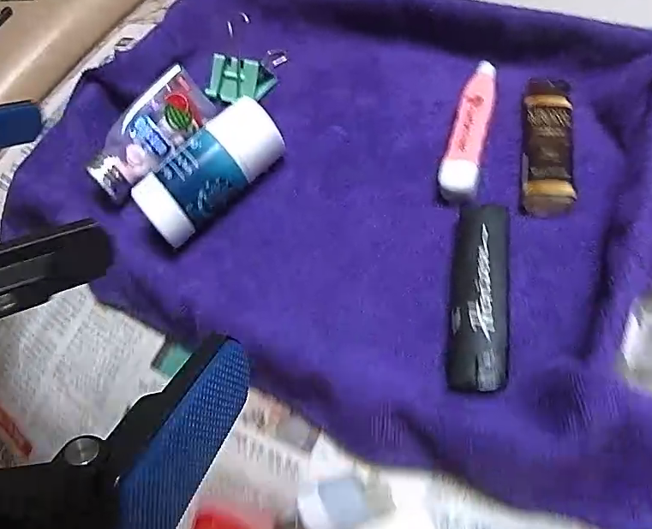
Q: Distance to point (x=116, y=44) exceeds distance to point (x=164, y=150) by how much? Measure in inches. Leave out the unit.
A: 5.4
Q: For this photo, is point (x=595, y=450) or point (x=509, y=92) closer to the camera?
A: point (x=595, y=450)
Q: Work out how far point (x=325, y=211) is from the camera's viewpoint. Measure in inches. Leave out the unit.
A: 9.4
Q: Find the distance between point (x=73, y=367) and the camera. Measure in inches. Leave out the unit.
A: 9.5
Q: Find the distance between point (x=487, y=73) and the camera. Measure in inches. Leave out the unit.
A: 9.7
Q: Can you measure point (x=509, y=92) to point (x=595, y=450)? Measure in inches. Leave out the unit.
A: 7.3
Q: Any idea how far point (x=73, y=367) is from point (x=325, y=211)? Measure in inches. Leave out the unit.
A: 5.9
